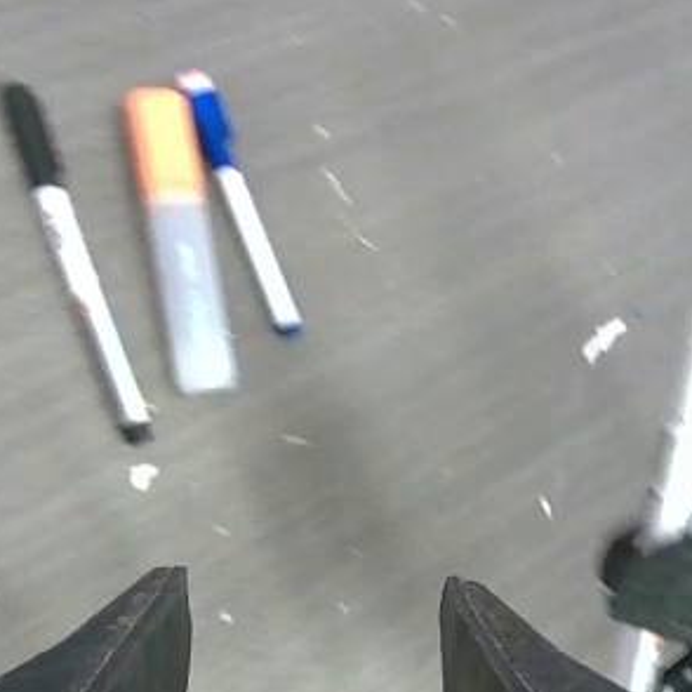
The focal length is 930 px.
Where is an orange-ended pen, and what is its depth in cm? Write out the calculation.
Position in the image: (161, 118)
Endpoints: (155, 88), (208, 391)
Apparent span = √((208 − 155)² + (391 − 88)²) = 308 px
Real span ≈ 11.8 cm
Depth = focal length × real span / apparent span = 930 × 11.8 / 308 = 35.6 cm
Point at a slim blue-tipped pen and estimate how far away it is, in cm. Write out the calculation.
Position in the image: (213, 123)
Endpoints: (191, 70), (287, 336)
Apparent span = √((287 − 191)² + (336 − 70)²) = 283 px
Real span ≈ 11.2 cm
Depth = focal length × real span / apparent span = 930 × 11.2 / 283 = 36.8 cm
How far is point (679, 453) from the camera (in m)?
0.189
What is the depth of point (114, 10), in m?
0.368
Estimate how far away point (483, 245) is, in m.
0.426
